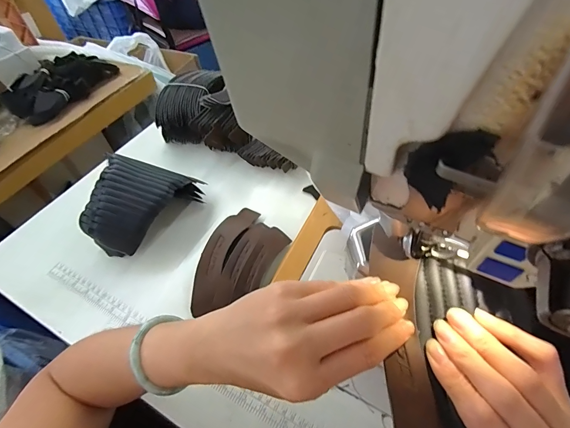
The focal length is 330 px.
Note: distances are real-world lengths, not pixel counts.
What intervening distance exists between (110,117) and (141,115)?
154mm

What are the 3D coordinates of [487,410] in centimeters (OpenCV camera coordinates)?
(10.4, 10.0, 16.8)

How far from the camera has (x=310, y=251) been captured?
0.446 m

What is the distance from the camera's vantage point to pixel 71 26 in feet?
5.845

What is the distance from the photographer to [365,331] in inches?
7.25

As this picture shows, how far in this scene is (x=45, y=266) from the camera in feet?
1.546

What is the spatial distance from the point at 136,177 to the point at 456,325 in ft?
1.367

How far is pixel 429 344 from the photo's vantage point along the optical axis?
20.6 centimetres

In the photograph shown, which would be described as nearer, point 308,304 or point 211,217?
point 308,304

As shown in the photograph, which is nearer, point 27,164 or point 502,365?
point 502,365

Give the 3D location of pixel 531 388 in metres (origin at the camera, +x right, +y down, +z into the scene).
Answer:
(0.127, 0.089, 0.169)

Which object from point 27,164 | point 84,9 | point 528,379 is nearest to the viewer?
point 528,379

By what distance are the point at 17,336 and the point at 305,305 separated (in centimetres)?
68.0

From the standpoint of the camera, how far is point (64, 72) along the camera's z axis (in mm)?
677

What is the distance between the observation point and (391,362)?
0.197 meters

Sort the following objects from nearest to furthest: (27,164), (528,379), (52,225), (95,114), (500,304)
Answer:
(528,379), (500,304), (52,225), (27,164), (95,114)

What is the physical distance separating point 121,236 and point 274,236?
202 millimetres

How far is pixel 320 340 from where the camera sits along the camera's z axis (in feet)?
0.580

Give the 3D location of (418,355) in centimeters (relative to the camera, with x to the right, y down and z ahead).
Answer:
(8.3, 8.8, 20.5)

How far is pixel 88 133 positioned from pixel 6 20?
0.318 metres

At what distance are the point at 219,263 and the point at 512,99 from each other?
0.381 metres

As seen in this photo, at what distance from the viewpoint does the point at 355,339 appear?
0.181 m

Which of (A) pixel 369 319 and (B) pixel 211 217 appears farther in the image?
(B) pixel 211 217
